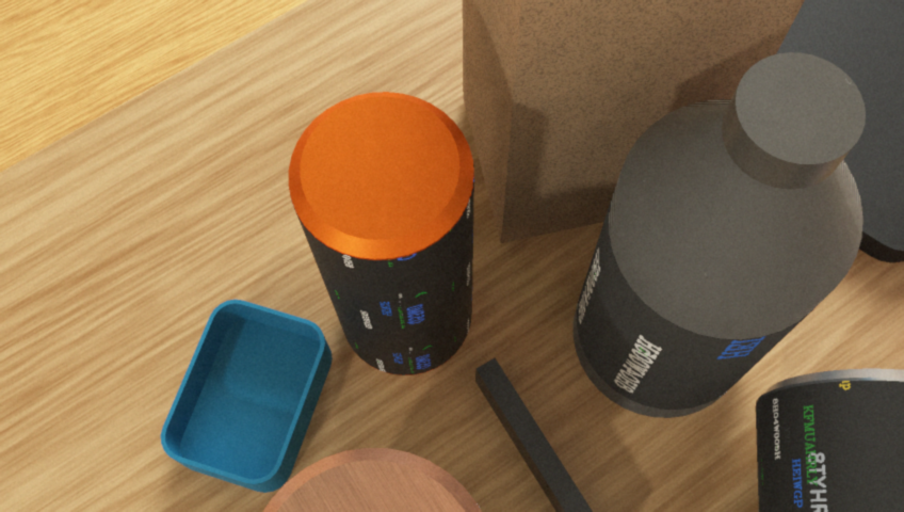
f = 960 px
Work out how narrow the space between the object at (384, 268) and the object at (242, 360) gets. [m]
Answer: 0.007
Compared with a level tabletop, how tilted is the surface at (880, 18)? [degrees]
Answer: 0
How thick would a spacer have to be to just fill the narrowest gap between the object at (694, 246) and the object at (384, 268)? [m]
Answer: 0.041
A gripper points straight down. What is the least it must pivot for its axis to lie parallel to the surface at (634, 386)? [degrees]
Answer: 0
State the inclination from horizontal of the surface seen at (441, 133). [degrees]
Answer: 0
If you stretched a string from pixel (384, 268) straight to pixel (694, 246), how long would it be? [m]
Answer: 0.085
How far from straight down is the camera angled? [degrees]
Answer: 22
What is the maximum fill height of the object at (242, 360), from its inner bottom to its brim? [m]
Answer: 0.020
